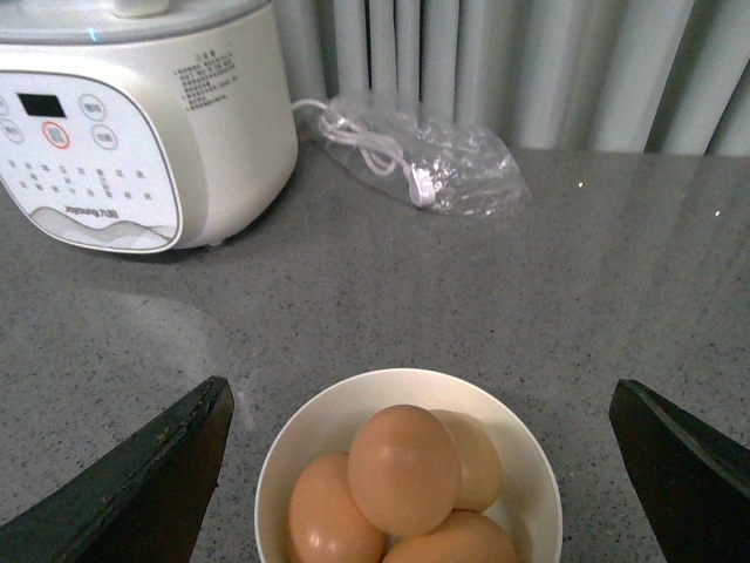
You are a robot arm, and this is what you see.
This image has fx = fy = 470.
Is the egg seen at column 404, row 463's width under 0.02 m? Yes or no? No.
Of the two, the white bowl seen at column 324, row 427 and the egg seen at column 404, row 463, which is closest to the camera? The egg.
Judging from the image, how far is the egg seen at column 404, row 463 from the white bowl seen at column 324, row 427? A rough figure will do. 0.07 m.
